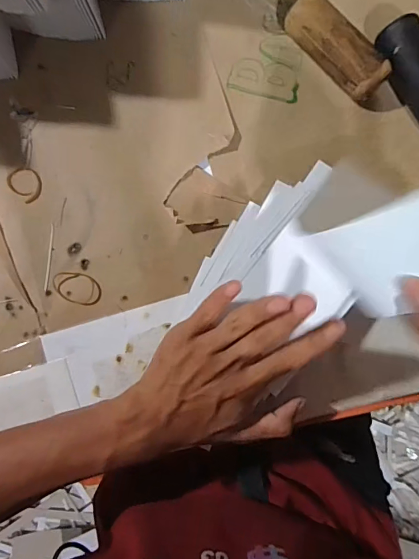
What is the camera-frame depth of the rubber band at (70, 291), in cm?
41.3
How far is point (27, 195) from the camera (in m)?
0.416
